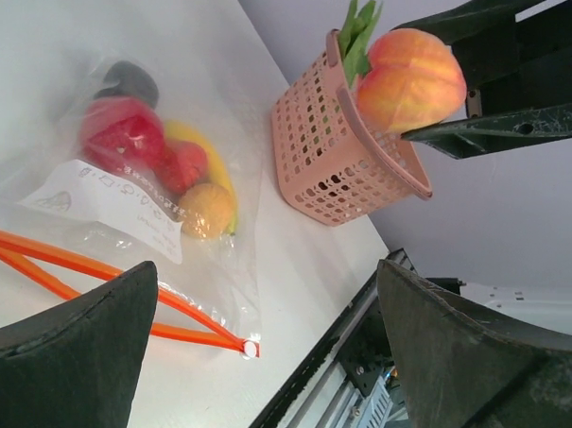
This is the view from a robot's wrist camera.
> Which should be considered farther from the gripper's fingertips, the white label or the banana?
(A) the white label
(B) the banana
B
> Keeping the orange round fruit at <207, 204> where it is, which way must the white label be moved to reach it, right or left?
(A) right
(B) left
A
> Would you say the orange round fruit at <207, 204> is farther from the viewer than the white label, or closer to the viewer?
(A) farther
(B) closer
A
> The banana won't move. To reach it, does the orange round fruit at <207, 204> go up or down in the image?
(A) down
(B) up
B
